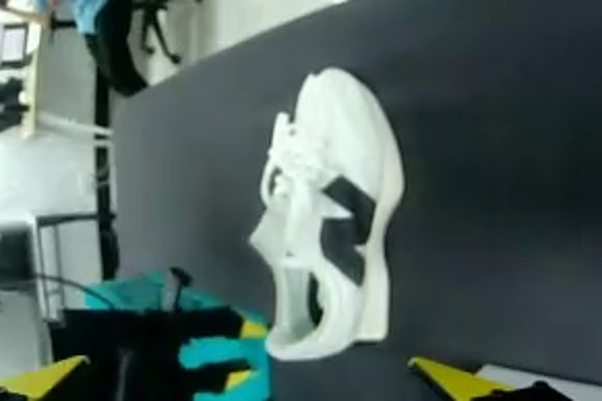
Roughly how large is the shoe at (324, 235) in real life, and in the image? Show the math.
Real span ≈ 28.2 cm
Edges: (311, 357), (342, 72)
Span in the image = √((342 − 311)² + (357 − 72)²) = 287 px
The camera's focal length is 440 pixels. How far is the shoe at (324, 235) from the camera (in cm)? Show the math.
Distance = focal length × real span / span in the image = 440 × 28.2 / 287 = 43.2 cm
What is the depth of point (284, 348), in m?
0.407
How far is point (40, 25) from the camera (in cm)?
220.2
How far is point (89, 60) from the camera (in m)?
3.168
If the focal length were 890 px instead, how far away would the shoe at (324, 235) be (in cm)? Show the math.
Distance = focal length × real span / span in the image = 890 × 28.2 / 287 = 87.4 cm
